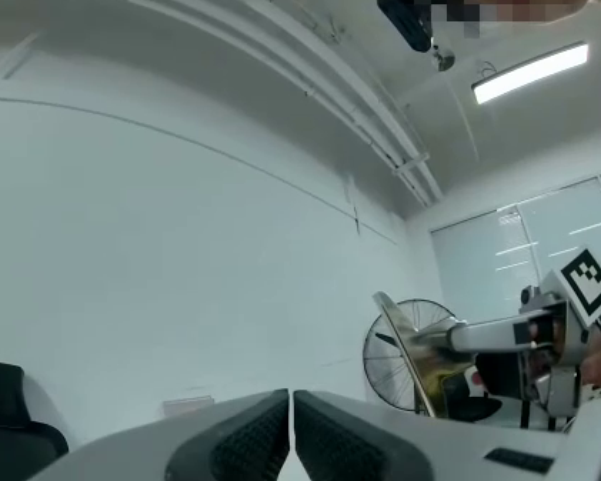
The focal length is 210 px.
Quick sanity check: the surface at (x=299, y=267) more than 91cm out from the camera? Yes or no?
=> yes
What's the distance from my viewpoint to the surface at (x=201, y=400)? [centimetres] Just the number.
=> 56.5
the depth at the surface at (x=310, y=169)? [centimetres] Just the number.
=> 170.8
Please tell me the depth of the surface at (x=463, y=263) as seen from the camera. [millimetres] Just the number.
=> 2286
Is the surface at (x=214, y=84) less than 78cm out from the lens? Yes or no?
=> no
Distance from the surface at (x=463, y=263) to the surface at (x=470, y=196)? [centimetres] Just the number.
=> 87.6
